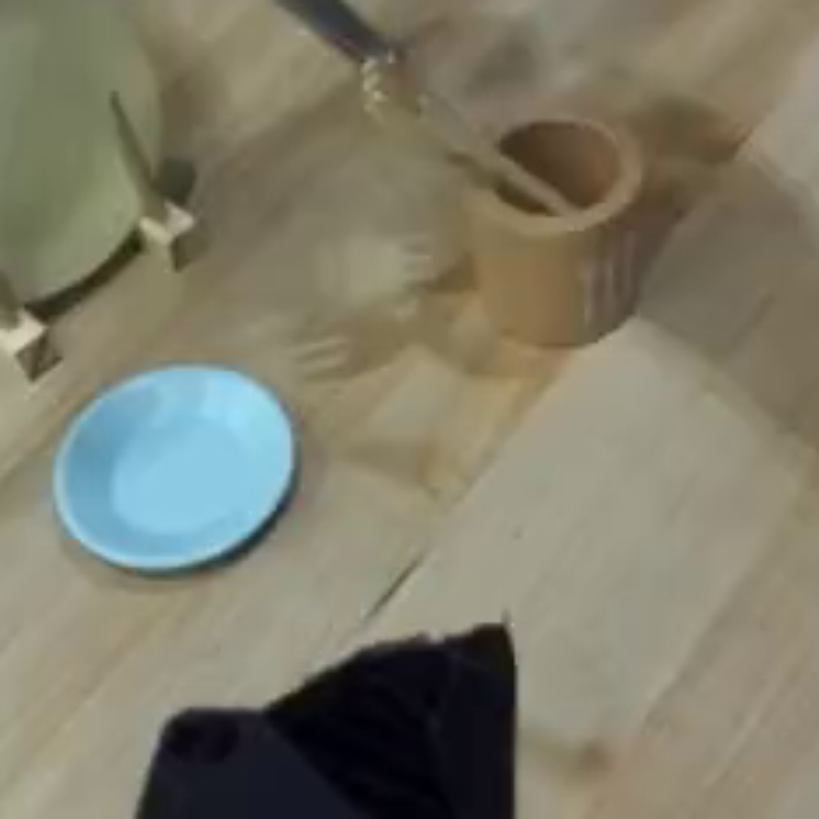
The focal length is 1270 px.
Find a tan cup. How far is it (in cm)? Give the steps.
Location: (554, 260)
Edge pixels: (558, 117), (558, 344)
Apparent span = 344 - 117 = 227 px
Physical span ~ 7.6 cm
Depth = focal length * physical span / apparent span = 1270 * 7.6 / 227 = 42.5 cm
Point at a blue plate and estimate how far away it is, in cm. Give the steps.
Location: (173, 463)
Edge pixels: (57, 469), (292, 469)
Apparent span = 292 - 57 = 235 px
Physical span ~ 7.8 cm
Depth = focal length * physical span / apparent span = 1270 * 7.8 / 235 = 42.2 cm
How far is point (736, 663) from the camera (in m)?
0.390
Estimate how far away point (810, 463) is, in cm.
42.4
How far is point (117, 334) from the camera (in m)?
0.463
